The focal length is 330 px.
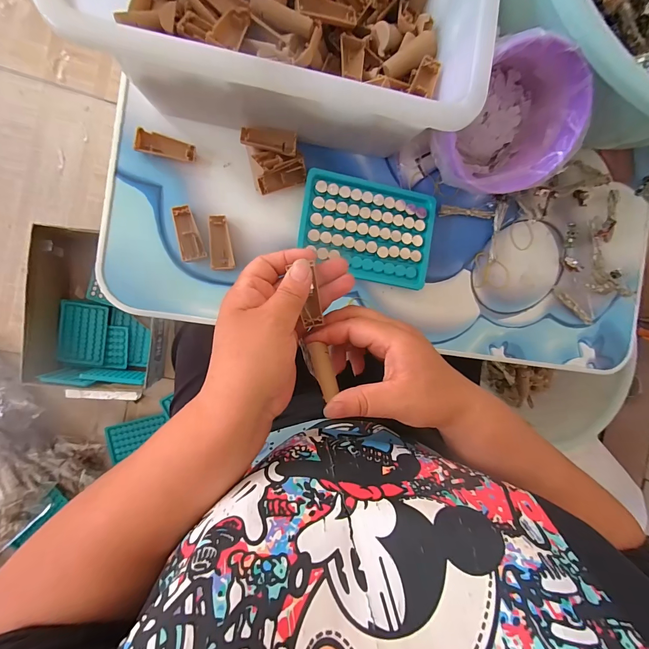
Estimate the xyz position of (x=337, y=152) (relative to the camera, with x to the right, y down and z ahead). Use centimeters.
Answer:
(1.3, -17.4, 33.9)

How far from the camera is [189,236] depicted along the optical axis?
1.006 feet

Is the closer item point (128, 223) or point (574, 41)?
point (574, 41)

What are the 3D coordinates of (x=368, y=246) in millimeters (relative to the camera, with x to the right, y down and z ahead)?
(43, -77, 329)

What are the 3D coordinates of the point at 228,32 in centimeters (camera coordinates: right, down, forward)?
(-7.5, -22.8, 26.1)

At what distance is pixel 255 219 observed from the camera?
32.1 cm

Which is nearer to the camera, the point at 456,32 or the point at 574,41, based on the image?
the point at 574,41

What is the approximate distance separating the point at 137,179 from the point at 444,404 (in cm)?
32.5

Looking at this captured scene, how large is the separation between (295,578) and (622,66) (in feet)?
1.301

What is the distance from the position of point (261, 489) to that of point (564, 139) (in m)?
0.365

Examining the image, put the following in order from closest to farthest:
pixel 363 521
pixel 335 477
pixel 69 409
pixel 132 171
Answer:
pixel 363 521 < pixel 335 477 < pixel 132 171 < pixel 69 409

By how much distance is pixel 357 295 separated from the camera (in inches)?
13.52

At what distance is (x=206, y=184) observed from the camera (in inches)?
12.44

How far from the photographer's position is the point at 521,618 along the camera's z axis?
171 millimetres

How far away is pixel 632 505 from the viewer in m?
0.859

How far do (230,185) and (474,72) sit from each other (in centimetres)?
21.7

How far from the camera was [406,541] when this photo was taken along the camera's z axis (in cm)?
19.7

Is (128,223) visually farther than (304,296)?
Yes

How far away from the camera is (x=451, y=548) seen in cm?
19.4

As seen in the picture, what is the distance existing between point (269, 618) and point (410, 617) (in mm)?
73

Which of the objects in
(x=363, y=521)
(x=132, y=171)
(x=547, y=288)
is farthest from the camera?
(x=547, y=288)

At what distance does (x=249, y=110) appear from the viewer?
302mm

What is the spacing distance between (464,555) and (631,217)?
423 millimetres
